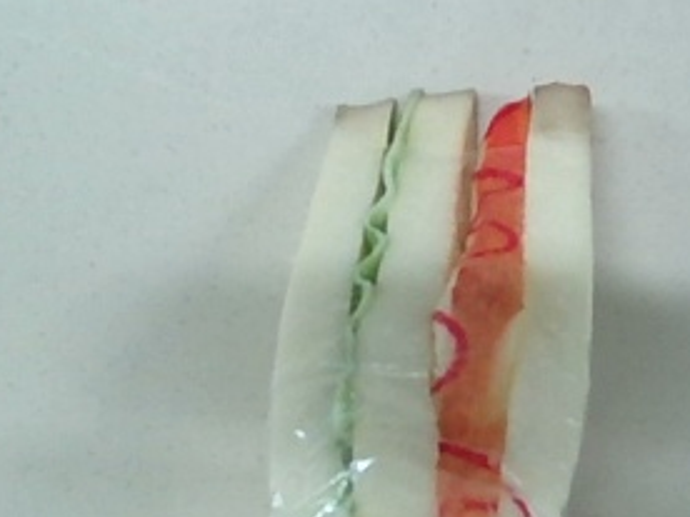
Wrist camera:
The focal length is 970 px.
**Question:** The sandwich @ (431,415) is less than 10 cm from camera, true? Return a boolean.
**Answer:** False

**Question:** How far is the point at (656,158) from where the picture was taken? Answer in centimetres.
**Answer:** 18.3 cm

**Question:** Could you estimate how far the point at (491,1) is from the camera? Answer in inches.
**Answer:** 7.2 in

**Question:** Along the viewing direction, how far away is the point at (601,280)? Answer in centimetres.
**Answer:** 18.6 cm

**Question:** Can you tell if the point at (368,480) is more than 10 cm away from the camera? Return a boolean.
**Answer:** True

